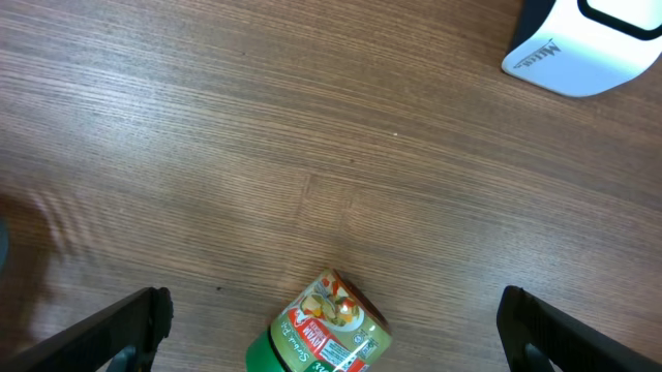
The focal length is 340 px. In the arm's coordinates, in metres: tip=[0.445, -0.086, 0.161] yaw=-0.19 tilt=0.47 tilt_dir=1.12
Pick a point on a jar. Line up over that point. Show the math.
Jar: pixel (327, 335)
Spot straight below the gripper: (301, 228)
Offset right in the picture ≈ 0.014 m
Offset up in the picture ≈ -0.056 m
Picture right, in the arm's axes = (cos(yaw), sin(yaw)) = (cos(-0.19), sin(-0.19)) = (0.982, -0.189)
Picture up, in the arm's axes = (-sin(yaw), cos(yaw)) = (0.189, 0.982)
Move = offset right × picture right + offset up × picture up = 0.014 × (0.982, -0.189) + (-0.056) × (0.189, 0.982) = (0.003, -0.058) m
New position = tip + move = (0.445, -0.086) + (0.003, -0.058) = (0.448, -0.144) m
Length of the move = √(0.003² + (-0.058)²) = 0.058 m
Lined up before the move (within 0.02 m)? 0.058 ≥ 0.02, so no
